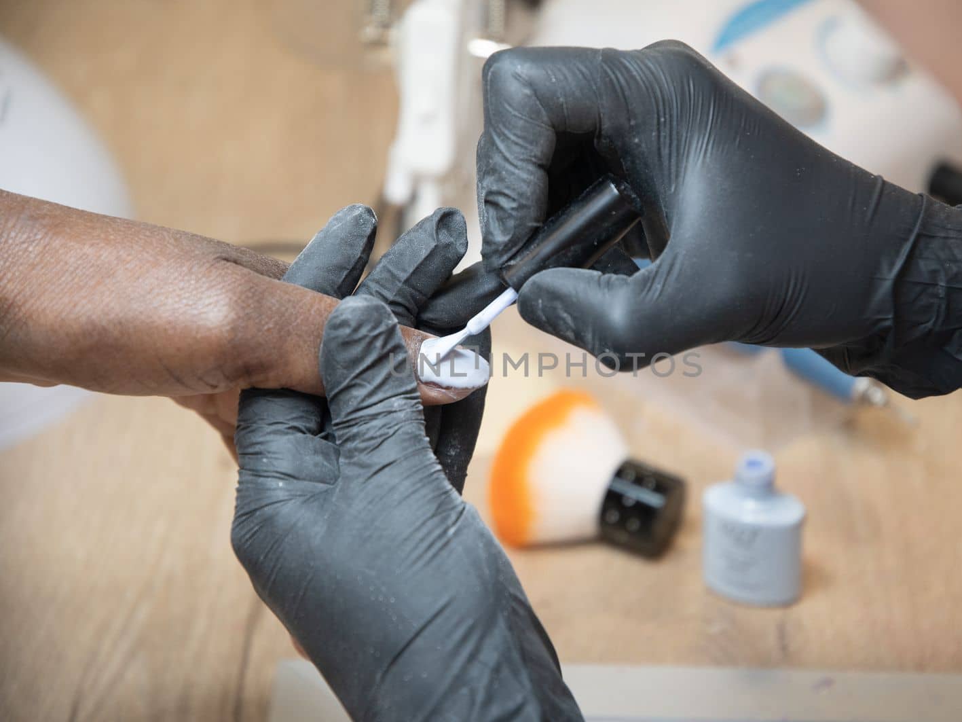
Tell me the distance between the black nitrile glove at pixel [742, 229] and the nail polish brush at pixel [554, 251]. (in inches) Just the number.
2.2
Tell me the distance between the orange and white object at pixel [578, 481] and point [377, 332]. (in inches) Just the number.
6.6
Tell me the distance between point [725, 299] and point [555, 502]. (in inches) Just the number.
6.5
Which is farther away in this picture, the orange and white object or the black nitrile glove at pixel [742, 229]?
orange and white object
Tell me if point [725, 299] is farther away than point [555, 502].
no
